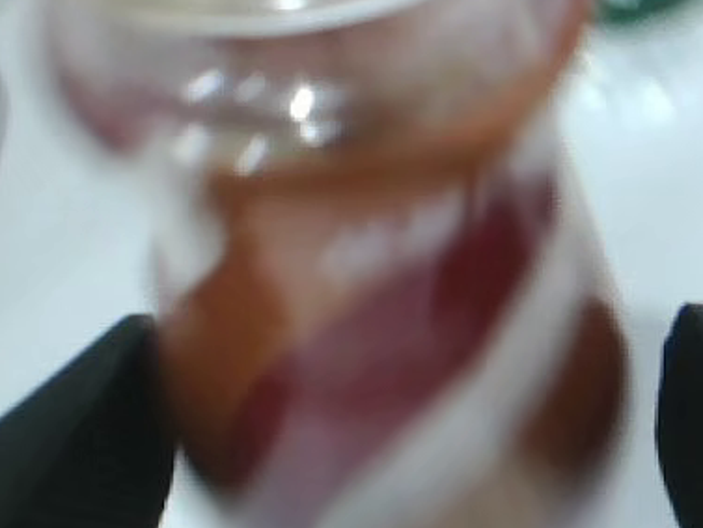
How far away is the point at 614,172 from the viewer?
211 millimetres

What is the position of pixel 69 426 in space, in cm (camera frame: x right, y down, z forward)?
(-2.7, 1.5, 9.3)

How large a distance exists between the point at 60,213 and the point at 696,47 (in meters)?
0.166

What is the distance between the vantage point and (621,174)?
210 millimetres

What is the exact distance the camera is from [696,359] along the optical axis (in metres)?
0.106

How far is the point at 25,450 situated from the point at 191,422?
0.025 meters

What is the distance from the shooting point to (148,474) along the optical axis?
114 mm

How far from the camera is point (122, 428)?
105mm

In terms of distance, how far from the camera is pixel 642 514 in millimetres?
168

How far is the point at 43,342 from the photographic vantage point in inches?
8.17

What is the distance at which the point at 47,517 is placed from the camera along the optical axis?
0.087 metres

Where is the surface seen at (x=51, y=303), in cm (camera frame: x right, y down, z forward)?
(-6.7, 0.8, 21.3)

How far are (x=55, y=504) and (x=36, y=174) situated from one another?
16.4 cm

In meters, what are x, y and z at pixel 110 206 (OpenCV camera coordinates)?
(-0.058, -0.014, 0.229)

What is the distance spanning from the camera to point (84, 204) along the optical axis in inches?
9.08
